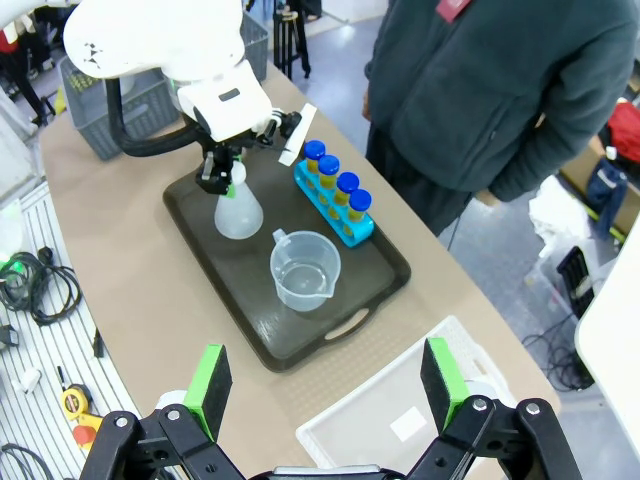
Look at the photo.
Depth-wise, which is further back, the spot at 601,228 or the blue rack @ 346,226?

The spot at 601,228.

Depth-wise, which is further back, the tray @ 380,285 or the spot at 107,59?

The tray @ 380,285.

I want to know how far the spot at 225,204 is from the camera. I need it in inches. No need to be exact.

Maybe 21 inches.

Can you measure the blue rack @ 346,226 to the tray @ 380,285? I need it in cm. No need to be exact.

It comes to 11 centimeters.

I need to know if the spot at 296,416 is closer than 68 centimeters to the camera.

yes

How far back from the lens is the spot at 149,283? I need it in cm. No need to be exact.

Somewhere near 58 centimeters.

